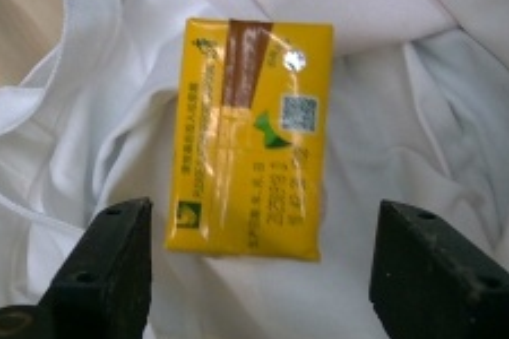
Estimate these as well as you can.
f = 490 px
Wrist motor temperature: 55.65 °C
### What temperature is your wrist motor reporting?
55.65 °C

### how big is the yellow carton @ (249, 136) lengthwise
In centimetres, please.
6.1cm

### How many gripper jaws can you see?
I can see two gripper jaws.

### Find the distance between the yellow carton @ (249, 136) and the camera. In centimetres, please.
12.7cm

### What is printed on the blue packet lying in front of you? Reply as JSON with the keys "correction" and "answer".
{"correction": "The packet is yellow, not blue.", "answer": "It has lines of text and a square black-and-white code printed on it."}

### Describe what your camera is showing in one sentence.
A small yellow packet with printed text and a square code lies on rumpled white fabric, between the two dark jaws of my gripper.

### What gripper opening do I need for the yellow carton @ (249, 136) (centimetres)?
3.8cm

